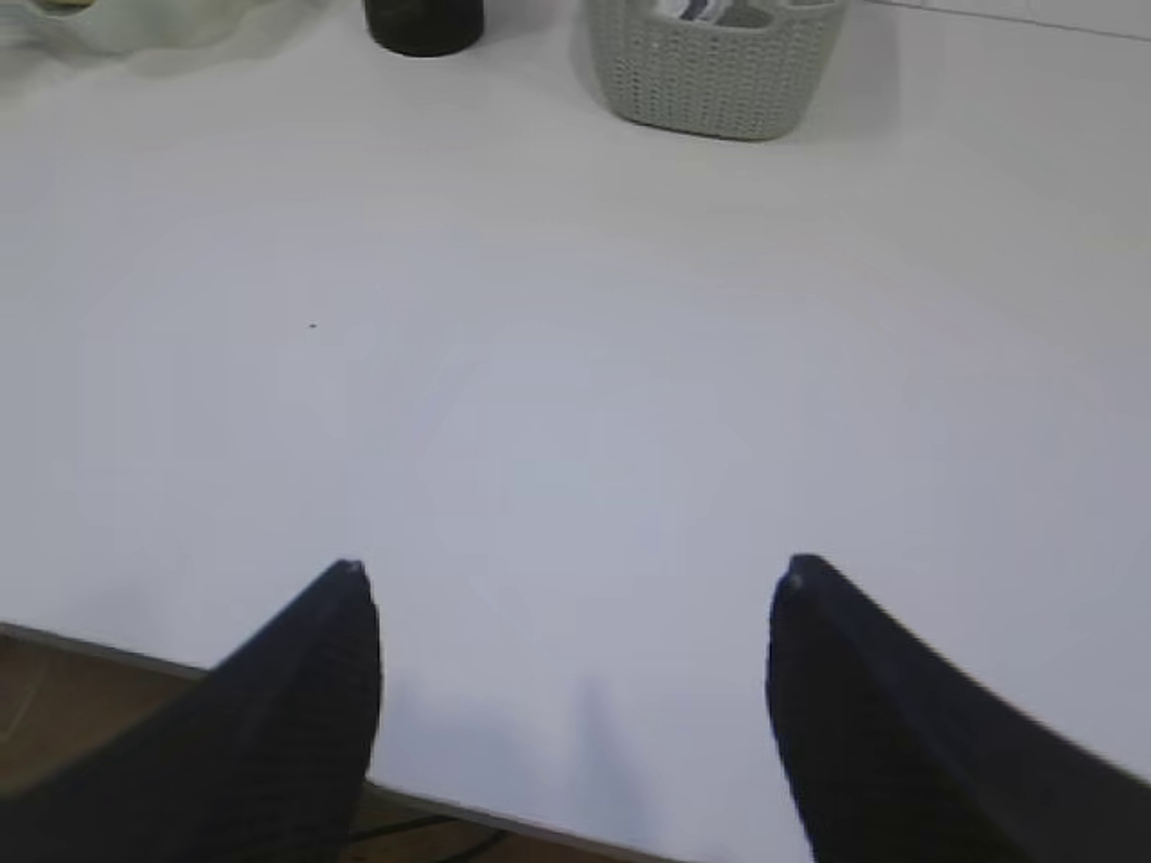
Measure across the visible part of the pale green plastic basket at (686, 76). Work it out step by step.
Actual size ≈ 13.0 cm
Opposite edges: (597, 70), (822, 70)
Size in pixels = 822 − 597 = 225 px
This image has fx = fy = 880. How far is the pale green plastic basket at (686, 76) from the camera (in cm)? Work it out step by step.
Depth = focal length × actual size / size in pixels = 880 × 13.0 / 225 = 50.8 cm
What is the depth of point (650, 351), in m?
0.431
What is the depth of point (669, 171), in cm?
51.7
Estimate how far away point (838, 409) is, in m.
0.412
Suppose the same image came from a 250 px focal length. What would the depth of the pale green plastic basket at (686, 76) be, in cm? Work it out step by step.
Depth = focal length × actual size / size in pixels = 250 × 13.0 / 225 = 14.4 cm
